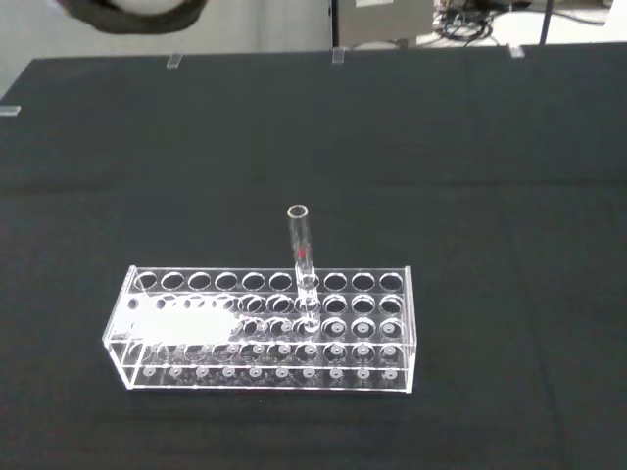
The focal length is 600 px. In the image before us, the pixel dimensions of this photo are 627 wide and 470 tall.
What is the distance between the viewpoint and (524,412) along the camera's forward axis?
1.624 feet

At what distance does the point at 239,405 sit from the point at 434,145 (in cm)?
41.8

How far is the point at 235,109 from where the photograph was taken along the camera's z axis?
84.1 cm

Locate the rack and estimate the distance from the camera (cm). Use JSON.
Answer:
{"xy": [265, 328], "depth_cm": 51.9}

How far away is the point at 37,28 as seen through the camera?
1350 mm

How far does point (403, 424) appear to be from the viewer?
0.49 m

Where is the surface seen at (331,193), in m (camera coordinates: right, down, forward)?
(0.018, -0.050, 0.703)

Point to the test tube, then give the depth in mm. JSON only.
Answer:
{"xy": [304, 262], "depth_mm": 507}

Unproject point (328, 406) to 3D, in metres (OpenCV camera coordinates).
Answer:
(0.010, 0.145, 0.506)

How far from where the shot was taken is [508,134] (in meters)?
0.77

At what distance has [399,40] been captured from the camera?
1936mm

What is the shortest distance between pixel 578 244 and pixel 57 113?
27.66 inches

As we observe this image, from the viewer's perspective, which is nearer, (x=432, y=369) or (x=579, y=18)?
(x=432, y=369)

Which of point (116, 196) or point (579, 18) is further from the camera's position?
point (579, 18)

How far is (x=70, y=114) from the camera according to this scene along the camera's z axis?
0.85 meters

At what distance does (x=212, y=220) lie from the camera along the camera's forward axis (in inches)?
26.72

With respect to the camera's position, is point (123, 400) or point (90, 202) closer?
point (123, 400)

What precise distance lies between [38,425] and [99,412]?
0.05 metres

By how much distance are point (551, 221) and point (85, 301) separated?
0.49 metres
